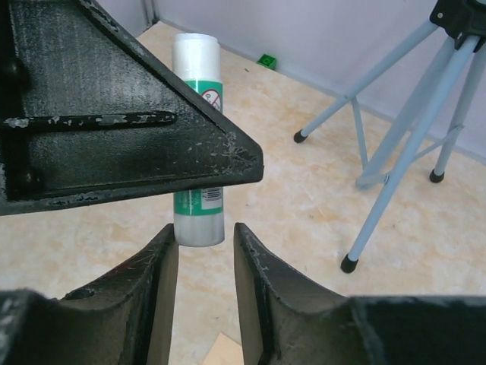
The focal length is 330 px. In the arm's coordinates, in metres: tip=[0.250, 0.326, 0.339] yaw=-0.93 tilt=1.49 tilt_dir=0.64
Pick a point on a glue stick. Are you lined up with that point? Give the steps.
Glue stick: pixel (195, 49)
Where the gripper would land if lowered straight down: (206, 230)
Gap right in the picture: about -0.002 m
Gap up in the picture: about 0.031 m
Picture right, in the arm's axes = (cos(yaw), sin(yaw)) = (cos(-0.93), sin(-0.93)) = (0.598, -0.802)
Picture up, in the arm's axes = (-sin(yaw), cos(yaw)) = (0.802, 0.598)
Move = gap right * picture right + gap up * picture up = -0.002 * (0.598, -0.802) + 0.031 * (0.802, 0.598) = (0.024, 0.020) m
Goal = tip + move = (0.250, 0.326) + (0.024, 0.020) = (0.274, 0.346) m
Length of the move = sqrt(0.024^2 + 0.020^2) = 0.031 m
Lined up (within 0.02 m)? 0.031 >= 0.02, so no
